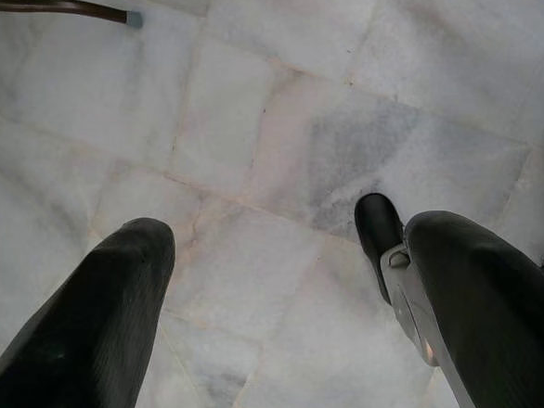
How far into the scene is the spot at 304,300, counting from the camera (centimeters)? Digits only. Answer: 65.0
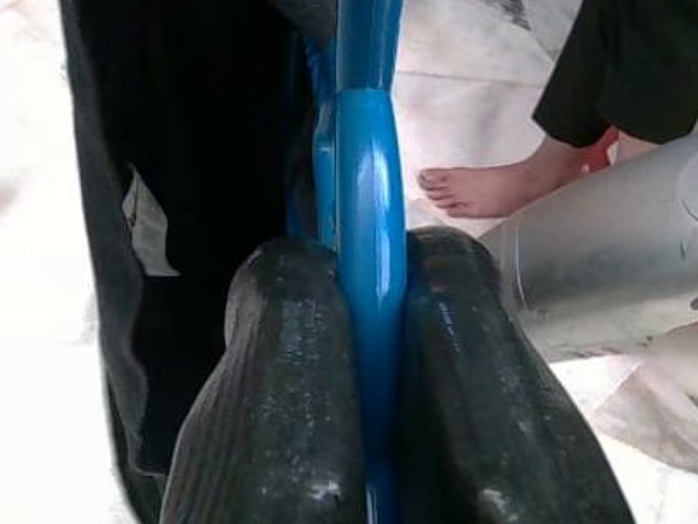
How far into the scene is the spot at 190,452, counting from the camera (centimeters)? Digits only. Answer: 6.3
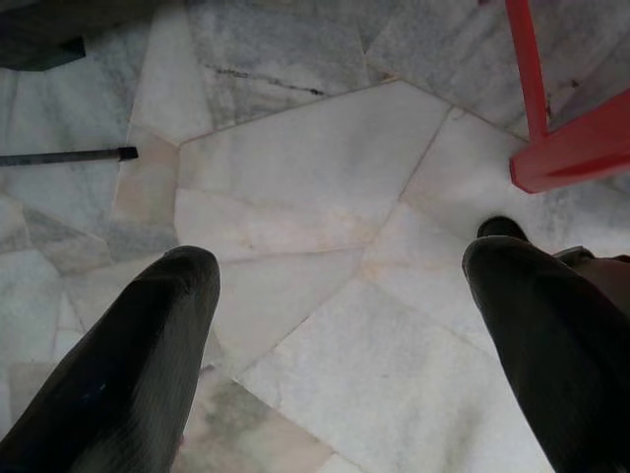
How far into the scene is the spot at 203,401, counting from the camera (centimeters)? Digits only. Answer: 78.5
